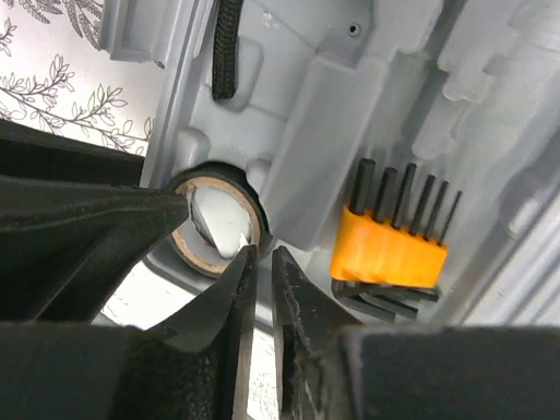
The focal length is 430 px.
Can you tell me which is farther away, point (71, 303) or point (122, 88)?
Point (122, 88)
closer one? point (447, 93) / point (437, 301)
Point (447, 93)
How far is point (71, 303) to point (122, 88)?
9 cm
Can you tell how far point (492, 272) is from the camera?
13 cm
How much distance separates the camera from point (181, 230)?
16 cm
Distance of point (74, 13) from the lens?
16 cm
